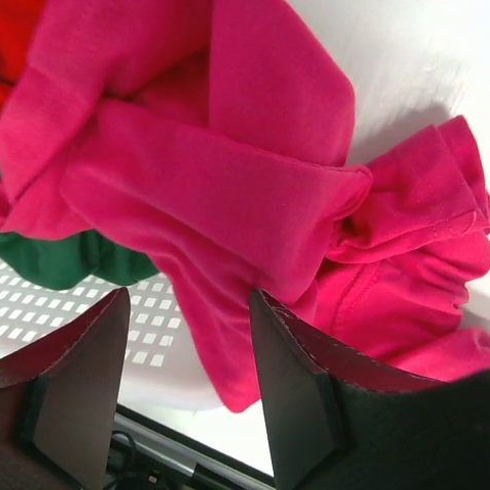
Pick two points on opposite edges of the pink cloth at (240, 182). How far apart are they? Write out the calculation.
Physical size ≈ 17.6 cm
Edge pixels: (39, 25), (359, 275)
Size in the image = √((359 − 39)² + (275 − 25)²) = 406 px
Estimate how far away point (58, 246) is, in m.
0.230
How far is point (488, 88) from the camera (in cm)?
19.0
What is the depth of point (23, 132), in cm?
16.2
